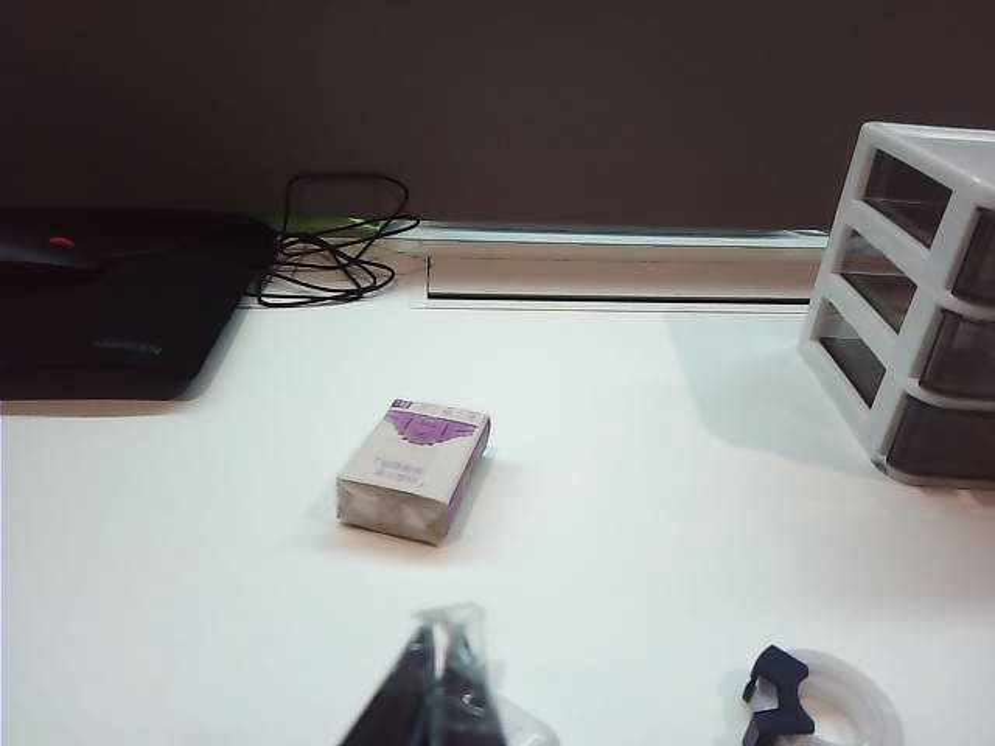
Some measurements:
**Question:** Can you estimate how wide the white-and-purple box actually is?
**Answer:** Approx. 5.9cm

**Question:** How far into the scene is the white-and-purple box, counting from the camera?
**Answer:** Approx. 33.4cm

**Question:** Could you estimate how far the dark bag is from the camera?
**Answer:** Approx. 46.0cm

